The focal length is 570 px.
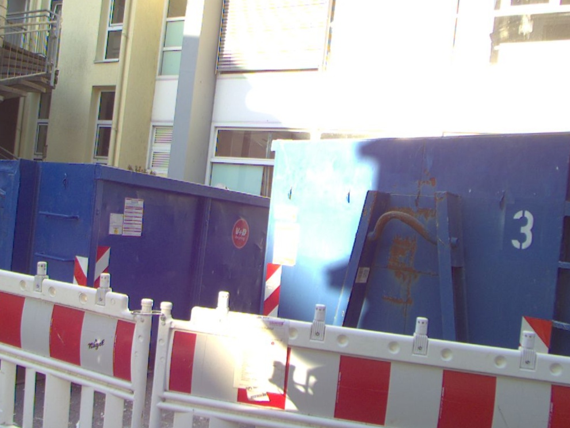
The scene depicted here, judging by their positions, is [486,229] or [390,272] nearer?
[486,229]

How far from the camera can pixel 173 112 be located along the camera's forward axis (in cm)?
1245

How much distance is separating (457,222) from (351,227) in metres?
0.72

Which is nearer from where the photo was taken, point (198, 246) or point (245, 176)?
point (198, 246)

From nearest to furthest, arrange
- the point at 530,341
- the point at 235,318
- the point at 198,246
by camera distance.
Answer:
the point at 530,341, the point at 198,246, the point at 235,318

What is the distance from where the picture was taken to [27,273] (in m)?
4.36

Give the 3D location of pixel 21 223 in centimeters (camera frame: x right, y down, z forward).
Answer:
(-207, 7, 429)

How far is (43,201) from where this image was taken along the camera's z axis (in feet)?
14.2

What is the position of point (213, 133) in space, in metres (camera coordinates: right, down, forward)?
(-1.53, -1.61, 11.93)

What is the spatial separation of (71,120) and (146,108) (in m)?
1.70

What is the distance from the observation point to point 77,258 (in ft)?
13.3

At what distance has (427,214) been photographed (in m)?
3.55

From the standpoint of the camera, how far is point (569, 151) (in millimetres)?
10931

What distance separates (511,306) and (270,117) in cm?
865

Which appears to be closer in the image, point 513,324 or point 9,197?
point 513,324

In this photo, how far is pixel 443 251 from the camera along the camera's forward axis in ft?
10.9

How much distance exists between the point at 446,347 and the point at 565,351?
61 cm

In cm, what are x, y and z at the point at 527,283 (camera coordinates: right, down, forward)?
(130, 36, 319)

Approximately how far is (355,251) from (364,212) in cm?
25

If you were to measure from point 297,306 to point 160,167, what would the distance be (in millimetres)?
9106

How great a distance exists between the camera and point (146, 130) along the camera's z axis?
12.5 m

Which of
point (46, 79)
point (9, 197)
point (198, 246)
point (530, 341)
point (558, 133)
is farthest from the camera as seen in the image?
point (46, 79)

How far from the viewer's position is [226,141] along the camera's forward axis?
12.6 meters
